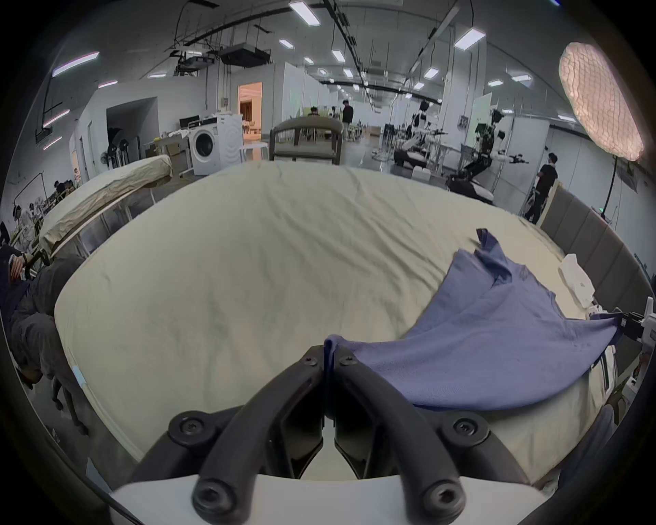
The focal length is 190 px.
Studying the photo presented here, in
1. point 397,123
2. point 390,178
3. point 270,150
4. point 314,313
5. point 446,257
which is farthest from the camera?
point 397,123

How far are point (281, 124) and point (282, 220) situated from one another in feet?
5.03

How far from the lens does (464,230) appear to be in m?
0.49

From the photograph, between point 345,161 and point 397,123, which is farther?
point 397,123

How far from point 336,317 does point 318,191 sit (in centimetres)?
44.5

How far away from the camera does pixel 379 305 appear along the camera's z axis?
0.875 ft

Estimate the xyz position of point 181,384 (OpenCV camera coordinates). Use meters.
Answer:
(-0.167, 0.139, 0.149)

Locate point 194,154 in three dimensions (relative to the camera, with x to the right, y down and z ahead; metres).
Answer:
(-1.904, -1.549, 2.047)

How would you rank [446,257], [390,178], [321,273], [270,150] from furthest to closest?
1. [270,150]
2. [390,178]
3. [446,257]
4. [321,273]

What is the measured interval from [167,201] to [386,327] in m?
0.77

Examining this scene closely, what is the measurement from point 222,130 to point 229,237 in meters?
2.54

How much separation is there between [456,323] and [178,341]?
36.3 cm

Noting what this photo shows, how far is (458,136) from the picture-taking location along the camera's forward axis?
3977mm

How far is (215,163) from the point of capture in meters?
2.11

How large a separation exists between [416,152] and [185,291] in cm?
441.7

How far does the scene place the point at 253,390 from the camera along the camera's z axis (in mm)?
164

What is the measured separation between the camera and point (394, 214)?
0.51 metres

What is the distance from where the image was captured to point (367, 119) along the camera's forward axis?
5.82 metres

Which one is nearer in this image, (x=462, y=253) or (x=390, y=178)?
(x=462, y=253)

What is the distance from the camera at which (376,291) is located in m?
0.29

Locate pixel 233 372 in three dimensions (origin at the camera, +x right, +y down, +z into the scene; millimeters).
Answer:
(-105, 121, 176)

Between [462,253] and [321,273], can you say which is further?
[462,253]

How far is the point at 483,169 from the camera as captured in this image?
74.52 inches
